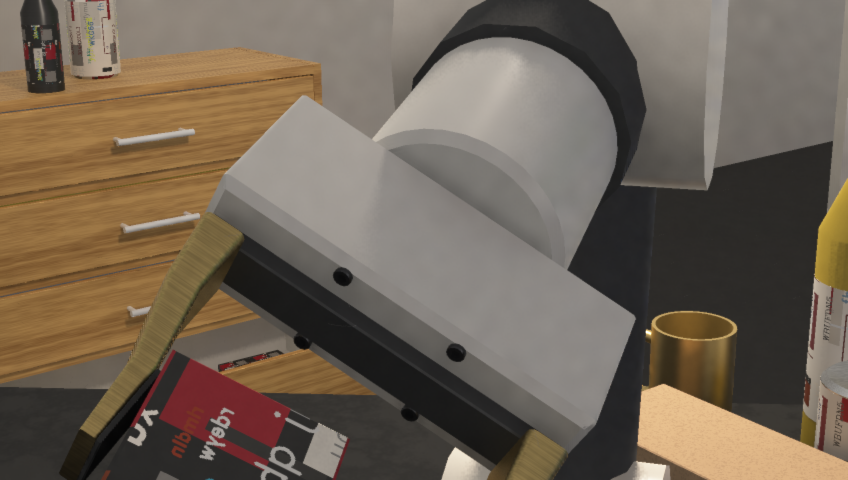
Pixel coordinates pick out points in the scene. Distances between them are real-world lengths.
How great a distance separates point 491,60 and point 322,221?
3.69 inches

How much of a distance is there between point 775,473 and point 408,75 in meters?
0.490

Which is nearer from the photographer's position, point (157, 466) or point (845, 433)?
point (157, 466)

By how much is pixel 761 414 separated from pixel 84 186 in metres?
1.334

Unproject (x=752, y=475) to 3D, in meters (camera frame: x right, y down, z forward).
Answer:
(0.215, 0.154, 0.803)

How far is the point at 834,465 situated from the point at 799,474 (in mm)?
30

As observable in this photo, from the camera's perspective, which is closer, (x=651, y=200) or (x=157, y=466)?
(x=157, y=466)

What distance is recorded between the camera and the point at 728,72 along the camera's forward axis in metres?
4.663

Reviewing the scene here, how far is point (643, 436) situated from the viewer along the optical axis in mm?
860

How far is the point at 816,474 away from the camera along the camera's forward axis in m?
0.804

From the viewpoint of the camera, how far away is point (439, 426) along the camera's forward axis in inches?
12.36

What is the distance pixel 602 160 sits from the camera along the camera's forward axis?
1.238ft

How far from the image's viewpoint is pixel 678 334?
1043 millimetres

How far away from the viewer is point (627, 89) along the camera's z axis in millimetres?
396

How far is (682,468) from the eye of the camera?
0.817 metres

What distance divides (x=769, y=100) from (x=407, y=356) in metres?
4.789

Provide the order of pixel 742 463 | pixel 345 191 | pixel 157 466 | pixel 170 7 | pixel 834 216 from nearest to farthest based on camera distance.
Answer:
pixel 157 466 < pixel 345 191 < pixel 742 463 < pixel 834 216 < pixel 170 7

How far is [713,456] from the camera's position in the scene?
2.723 ft

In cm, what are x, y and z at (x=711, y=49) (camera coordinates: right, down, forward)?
(9.7, -6.4, 41.5)

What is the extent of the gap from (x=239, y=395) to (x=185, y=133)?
1874mm

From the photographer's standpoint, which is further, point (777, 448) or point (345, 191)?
point (777, 448)

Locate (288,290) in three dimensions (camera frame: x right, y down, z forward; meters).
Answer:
(-0.034, 0.013, 0.308)

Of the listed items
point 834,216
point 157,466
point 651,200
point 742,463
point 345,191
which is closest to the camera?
point 157,466
